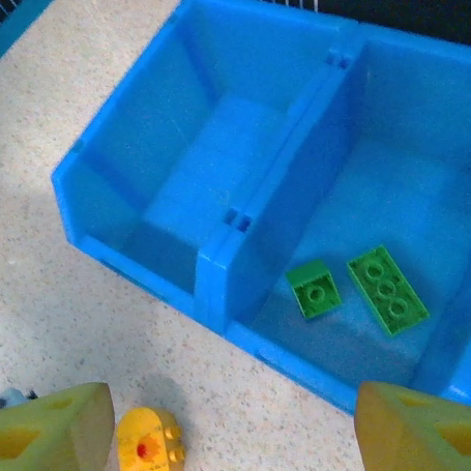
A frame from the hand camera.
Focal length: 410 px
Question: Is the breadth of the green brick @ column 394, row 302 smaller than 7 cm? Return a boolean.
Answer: true

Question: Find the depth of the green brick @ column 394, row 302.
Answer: 11.7 in.

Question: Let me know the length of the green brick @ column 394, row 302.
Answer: My estimate is 2.5 in.

